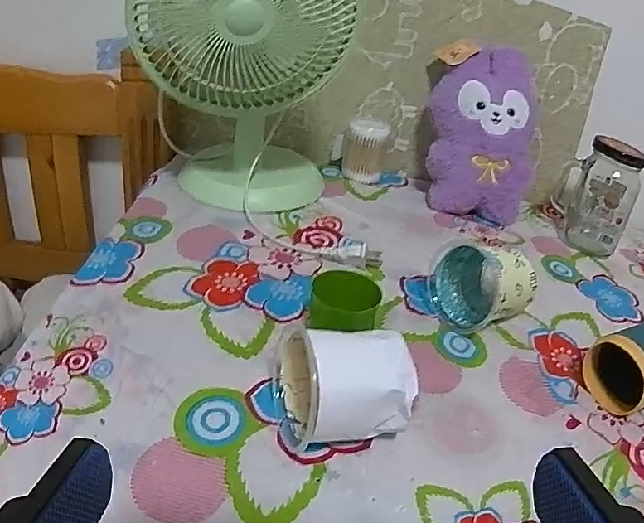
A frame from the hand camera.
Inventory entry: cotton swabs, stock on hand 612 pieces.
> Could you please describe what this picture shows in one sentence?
A table with a colourful covering holds a green fan, a purple plush toy, a glass mug with a dark lid, a container of cotton swabs and several cups, some lying on their sides.
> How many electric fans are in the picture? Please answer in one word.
One
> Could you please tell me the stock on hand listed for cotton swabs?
The stock on hand is 612 pieces.
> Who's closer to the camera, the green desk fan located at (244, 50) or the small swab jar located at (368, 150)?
green desk fan
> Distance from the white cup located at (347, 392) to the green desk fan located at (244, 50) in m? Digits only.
0.309
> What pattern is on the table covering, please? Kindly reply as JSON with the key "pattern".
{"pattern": "floral"}
